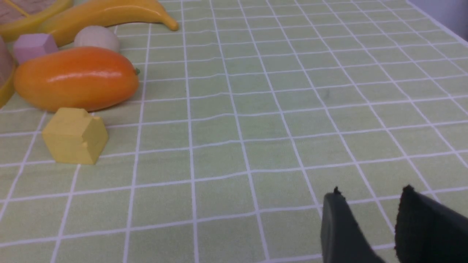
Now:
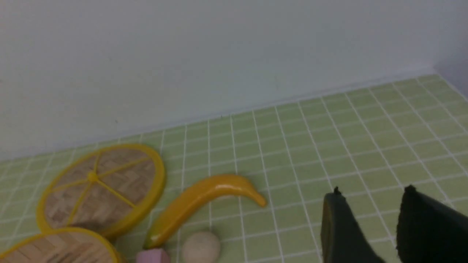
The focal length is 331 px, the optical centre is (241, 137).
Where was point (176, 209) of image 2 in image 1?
[75, 14]
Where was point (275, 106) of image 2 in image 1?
out of view
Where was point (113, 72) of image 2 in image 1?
out of view
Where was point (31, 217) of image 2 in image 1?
out of view
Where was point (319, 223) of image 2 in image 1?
[228, 43]
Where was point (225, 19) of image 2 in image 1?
out of view
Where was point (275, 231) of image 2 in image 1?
[182, 45]
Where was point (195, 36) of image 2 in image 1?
out of view
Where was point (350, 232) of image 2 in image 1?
on the gripper
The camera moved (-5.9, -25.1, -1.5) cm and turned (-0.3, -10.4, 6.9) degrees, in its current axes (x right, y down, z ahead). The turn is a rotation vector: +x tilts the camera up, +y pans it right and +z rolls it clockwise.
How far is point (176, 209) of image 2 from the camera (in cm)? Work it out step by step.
Same point in image 1: (75, 14)
Lens distortion: small
Without the rotation = (75, 14) rotated by (0.3, 10.4, -6.9) degrees = (132, 37)
Shift in y = 37 - 209 = -172 px
Pixels from centre = 37 - 137 = -100 px
Depth = (focal length * move down - pixels from centre * move ahead) / shift = (331 * (-25.1) - (-100) * (-1.5)) / (-172) = (-8308.1 - 150) / (-172) = -8458.1 / (-172) = 49.2 cm
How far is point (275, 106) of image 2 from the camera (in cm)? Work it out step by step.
Same point in image 1: out of view, so can't triangulate
Depth by eye ≈ 67.4 cm
